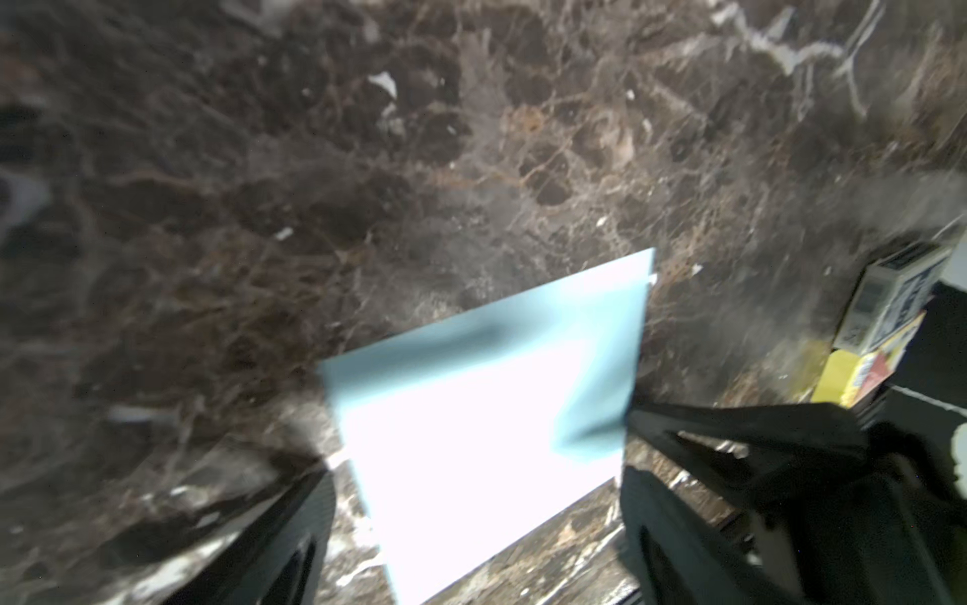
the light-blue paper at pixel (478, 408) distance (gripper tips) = 24 mm.
